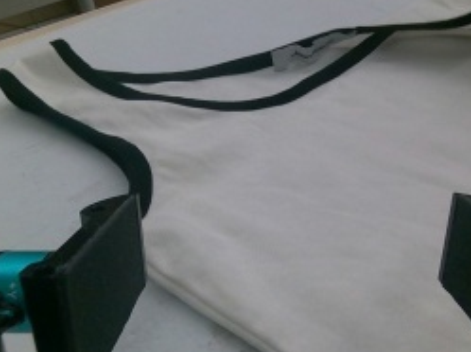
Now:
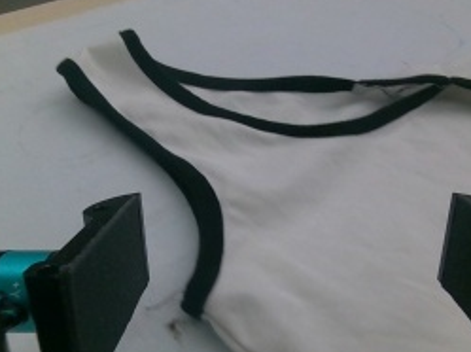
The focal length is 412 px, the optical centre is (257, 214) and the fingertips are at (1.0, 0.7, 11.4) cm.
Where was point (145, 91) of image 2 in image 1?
[79, 90]
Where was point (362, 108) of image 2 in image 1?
[286, 81]
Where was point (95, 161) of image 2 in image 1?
[38, 151]
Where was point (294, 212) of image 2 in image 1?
[224, 168]
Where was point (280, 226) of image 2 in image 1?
[210, 180]
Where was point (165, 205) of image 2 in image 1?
[102, 177]
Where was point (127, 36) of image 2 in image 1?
[58, 45]
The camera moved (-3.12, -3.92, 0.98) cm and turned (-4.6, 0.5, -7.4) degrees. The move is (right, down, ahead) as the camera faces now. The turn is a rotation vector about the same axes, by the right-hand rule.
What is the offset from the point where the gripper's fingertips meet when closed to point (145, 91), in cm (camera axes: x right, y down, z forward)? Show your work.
In image 1: (79, 90)
Lens distortion: small
Without the rotation = (79, 90) rotated by (4.6, -0.5, 7.4) degrees = (89, 29)
Shift in y = 29 - 91 = -62 px
Pixels from centre = 29 - 214 = -185 px
Depth = (focal length × move down - pixels from centre × move ahead) / shift = (412 × (-3.92) - (-185) × 0.98) / (-62) = (-1615.04 - (-181.3)) / (-62) = -1433.74 / (-62) = 23.1 cm
Right of the camera = (x - centre x) × depth / focal length = (145 - 257) × 23.1 / 412 = -6.3 cm
Down from the camera = (y - centre y) × depth / focal length = (91 - 214) × 23.1 / 412 = -6.9 cm
Offset = (right, down, depth) - fingertips = (-6.3, -6.9, 23.1) - (1.0, 0.7, 11.4) = (-7.3, -7.6, 11.7) cm
If I closed now, would that point be between the fingertips? no
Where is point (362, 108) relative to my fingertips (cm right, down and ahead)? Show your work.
In image 1: (286, 81)
Lens distortion: small
Without the rotation = (286, 81) rotated by (4.6, -0.5, 7.4) degrees = (303, 48)
Shift in y = 48 - 108 = -60 px
Pixels from centre = 48 - 214 = -166 px
Depth = (focal length × move down - pixels from centre × move ahead) / shift = (412 × (-3.92) - (-166) × 0.98) / (-60) = (-1615.04 - (-162.68)) / (-60) = -1452.36 / (-60) = 24.2 cm
Right of the camera = (x - centre x) × depth / focal length = (362 - 257) × 24.2 / 412 = 6.2 cm
Down from the camera = (y - centre y) × depth / focal length = (108 - 214) × 24.2 / 412 = -6.2 cm
Offset = (right, down, depth) - fingertips = (6.2, -6.2, 24.2) - (1.0, 0.7, 11.4) = (5.2, -6.9, 12.8) cm
If I closed now, would that point be between the fingertips? no
